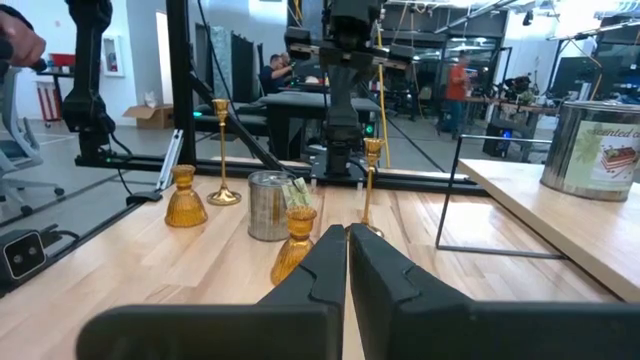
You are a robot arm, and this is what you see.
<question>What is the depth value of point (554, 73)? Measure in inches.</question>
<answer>~167.3in.</answer>
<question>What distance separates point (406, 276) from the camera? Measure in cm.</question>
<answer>~6.8cm.</answer>
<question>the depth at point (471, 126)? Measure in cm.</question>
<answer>~555.4cm.</answer>
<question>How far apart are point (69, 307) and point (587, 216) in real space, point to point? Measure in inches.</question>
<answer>~20.2in.</answer>
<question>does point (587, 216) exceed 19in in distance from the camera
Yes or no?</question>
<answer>No.</answer>
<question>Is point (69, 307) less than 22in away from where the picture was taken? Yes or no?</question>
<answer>Yes.</answer>
